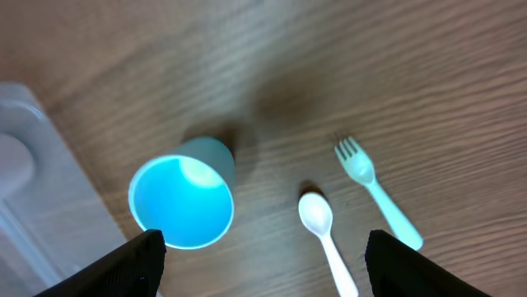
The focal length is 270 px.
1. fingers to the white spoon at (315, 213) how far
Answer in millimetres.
188
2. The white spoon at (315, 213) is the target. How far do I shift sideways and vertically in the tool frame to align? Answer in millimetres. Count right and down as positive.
[55, 102]
